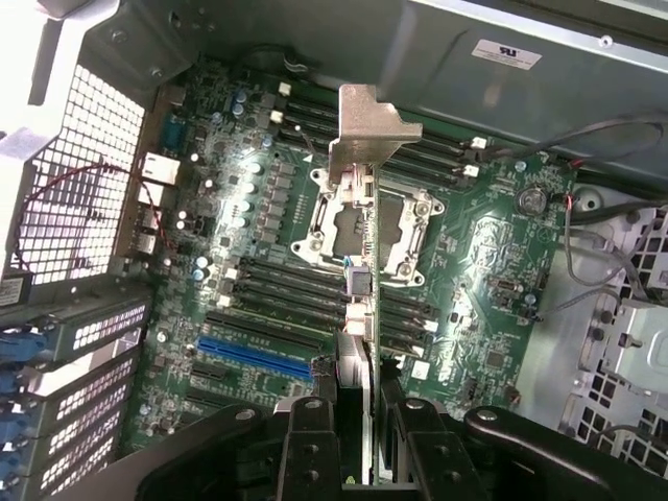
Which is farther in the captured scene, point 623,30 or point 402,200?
point 402,200

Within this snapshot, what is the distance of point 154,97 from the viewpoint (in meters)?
0.273

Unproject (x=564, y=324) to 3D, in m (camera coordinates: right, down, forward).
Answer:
(0.183, 0.054, 0.323)

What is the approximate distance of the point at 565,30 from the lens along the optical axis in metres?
0.159

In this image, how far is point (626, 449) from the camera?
0.277 metres

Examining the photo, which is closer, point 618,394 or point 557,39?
point 557,39

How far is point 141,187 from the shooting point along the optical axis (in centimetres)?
27.8

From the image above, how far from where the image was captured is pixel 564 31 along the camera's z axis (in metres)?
0.159

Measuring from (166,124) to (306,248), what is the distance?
135 mm

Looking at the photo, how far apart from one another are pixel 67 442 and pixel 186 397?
8.7 centimetres

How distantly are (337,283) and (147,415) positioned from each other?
0.180m

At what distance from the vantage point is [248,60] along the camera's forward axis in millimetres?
291

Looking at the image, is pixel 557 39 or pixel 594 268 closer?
pixel 557 39

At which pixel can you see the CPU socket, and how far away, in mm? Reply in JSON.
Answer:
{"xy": [401, 230], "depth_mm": 305}

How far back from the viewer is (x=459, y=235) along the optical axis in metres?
0.310

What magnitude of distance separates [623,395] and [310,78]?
322 mm

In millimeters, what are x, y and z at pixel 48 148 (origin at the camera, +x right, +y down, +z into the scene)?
(-134, -50, 191)

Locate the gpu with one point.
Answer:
(354,313)

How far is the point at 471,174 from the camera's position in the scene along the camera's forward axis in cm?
29.0
